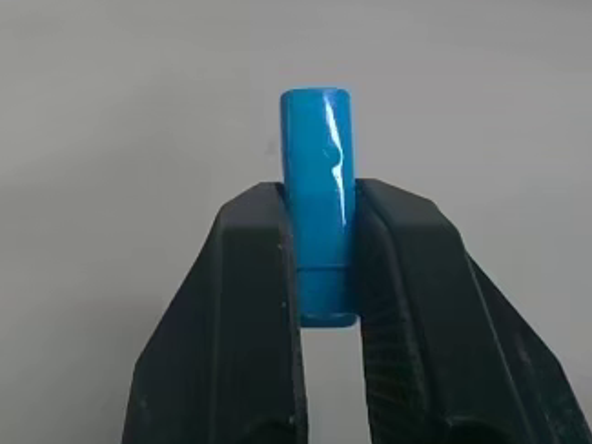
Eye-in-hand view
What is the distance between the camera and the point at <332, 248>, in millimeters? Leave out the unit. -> 91
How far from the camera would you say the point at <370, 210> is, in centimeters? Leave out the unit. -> 9
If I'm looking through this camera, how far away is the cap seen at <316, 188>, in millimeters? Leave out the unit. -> 92
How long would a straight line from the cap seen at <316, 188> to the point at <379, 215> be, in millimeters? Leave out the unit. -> 11
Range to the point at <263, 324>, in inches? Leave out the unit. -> 3
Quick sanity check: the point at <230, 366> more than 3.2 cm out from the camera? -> yes
